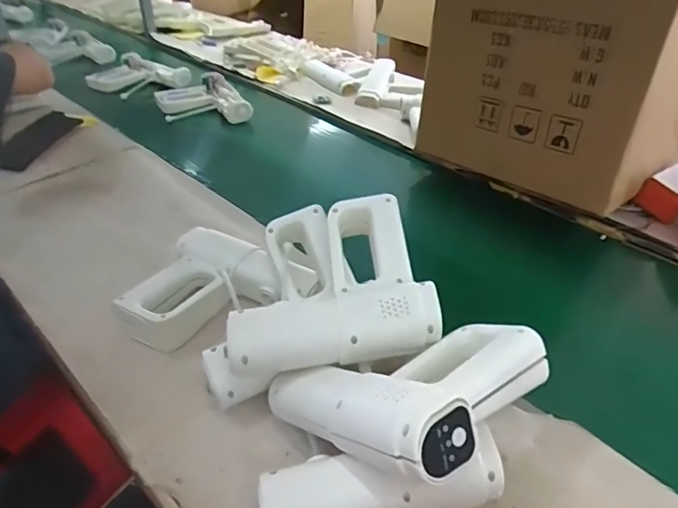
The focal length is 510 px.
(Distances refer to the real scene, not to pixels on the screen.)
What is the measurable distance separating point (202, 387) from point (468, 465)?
0.939ft

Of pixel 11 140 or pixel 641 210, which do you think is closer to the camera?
pixel 641 210

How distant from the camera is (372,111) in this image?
128.1 centimetres

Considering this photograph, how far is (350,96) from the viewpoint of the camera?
4.400ft

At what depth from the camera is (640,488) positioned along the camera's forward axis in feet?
1.55

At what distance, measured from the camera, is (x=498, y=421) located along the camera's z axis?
543 mm

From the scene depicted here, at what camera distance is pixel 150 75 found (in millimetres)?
1524

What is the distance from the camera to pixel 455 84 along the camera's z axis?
0.89 meters

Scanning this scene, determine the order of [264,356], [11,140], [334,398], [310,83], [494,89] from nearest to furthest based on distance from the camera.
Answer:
[334,398], [264,356], [494,89], [11,140], [310,83]

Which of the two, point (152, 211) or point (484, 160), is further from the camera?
point (152, 211)

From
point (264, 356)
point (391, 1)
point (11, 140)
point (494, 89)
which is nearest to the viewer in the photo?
point (264, 356)

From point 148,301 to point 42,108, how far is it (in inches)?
33.76

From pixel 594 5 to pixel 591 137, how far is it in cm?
18.0

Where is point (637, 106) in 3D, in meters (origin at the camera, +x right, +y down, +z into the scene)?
(0.412, -0.204, 0.705)

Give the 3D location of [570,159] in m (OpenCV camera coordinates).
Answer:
(0.356, -0.145, 0.784)

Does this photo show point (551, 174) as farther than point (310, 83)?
No

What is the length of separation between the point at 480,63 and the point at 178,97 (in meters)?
0.85

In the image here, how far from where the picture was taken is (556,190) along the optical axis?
2.655ft

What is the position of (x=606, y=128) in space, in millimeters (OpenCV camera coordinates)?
(388, -181, 740)

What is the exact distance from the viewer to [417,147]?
100.6 centimetres

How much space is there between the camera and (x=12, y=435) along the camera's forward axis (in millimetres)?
828

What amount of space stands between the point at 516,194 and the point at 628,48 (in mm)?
315

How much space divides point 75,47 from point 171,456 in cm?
215.3
